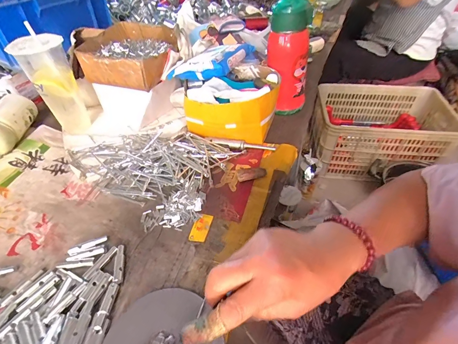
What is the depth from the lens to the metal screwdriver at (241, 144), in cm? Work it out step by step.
Edge pixels: (212, 142), (276, 148)
Actual size across the view ≈ 12.0 cm
Size in pixels = √((276 - 212)² + (148 - 142)²) = 64 px
Focal length ≈ 260 px
Distance = focal length · actual size / size in pixels = 260 · 12.0 / 64 = 48.8 cm
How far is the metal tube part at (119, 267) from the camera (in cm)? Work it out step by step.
Edge pixels: (120, 244), (117, 284)
Actual size across the view ≈ 5.2 cm
Size in pixels = √((120 - 117)² + (284 - 244)²) = 40 px
Distance = focal length · actual size / size in pixels = 260 · 5.2 / 40 = 33.8 cm
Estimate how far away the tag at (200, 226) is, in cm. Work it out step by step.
Edge pixels: (206, 214), (195, 242)
Actual size across the view ≈ 4.3 cm
Size in pixels = √((206 - 195)² + (242 - 214)²) = 30 px
Distance = focal length · actual size / size in pixels = 260 · 4.3 / 30 = 37.3 cm
